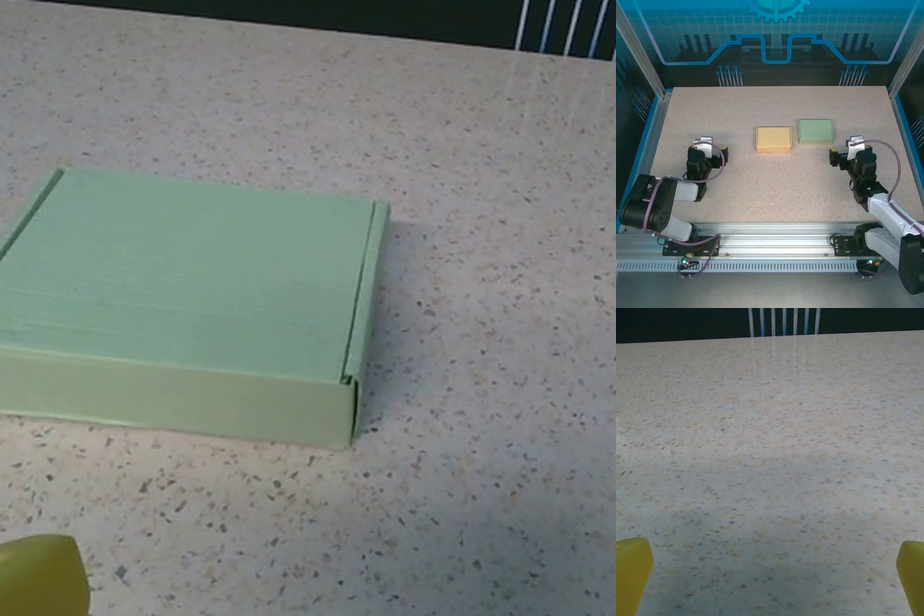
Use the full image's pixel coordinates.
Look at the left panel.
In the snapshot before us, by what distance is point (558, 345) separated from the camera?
289 millimetres

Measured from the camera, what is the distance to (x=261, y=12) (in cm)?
50.7

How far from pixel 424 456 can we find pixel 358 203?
0.372 feet

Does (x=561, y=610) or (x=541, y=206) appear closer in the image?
(x=561, y=610)

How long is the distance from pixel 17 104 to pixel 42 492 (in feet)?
0.904

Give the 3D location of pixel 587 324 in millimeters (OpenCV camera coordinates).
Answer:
(131, 7, 297)

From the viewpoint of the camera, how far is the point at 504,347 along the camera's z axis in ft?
0.949

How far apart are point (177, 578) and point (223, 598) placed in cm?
1.7

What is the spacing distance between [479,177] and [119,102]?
0.227 m

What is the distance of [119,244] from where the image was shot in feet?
0.921

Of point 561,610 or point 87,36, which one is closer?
point 561,610

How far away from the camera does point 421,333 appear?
0.298 meters

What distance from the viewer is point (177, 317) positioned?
0.253 m

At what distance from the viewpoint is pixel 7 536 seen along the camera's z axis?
9.47 inches

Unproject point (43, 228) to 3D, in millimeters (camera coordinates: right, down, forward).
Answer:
(-106, -32, 289)

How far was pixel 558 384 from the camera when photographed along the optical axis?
275 millimetres

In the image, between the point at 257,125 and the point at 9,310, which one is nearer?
the point at 9,310
